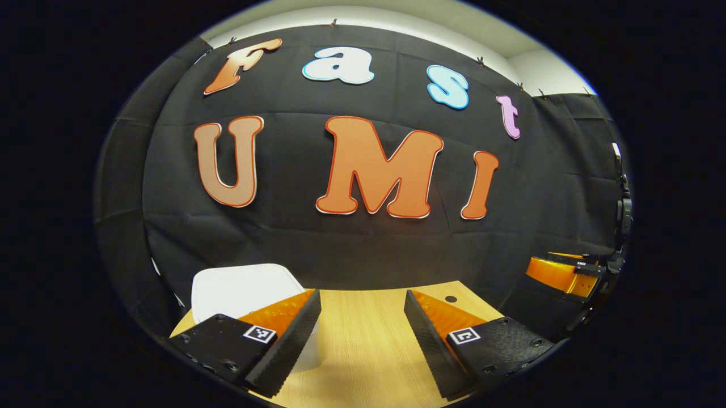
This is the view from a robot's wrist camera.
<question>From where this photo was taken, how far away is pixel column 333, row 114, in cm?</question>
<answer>45.6 centimeters, roughly.</answer>
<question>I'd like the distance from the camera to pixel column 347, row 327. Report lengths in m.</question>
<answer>0.426 meters.</answer>
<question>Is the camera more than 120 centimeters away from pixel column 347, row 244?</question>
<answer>Nope</answer>
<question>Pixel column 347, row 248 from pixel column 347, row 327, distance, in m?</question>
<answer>roughly 0.292 meters</answer>
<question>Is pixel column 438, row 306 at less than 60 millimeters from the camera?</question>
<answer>Nope</answer>
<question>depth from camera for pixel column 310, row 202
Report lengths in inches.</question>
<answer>About 20.5 inches.</answer>
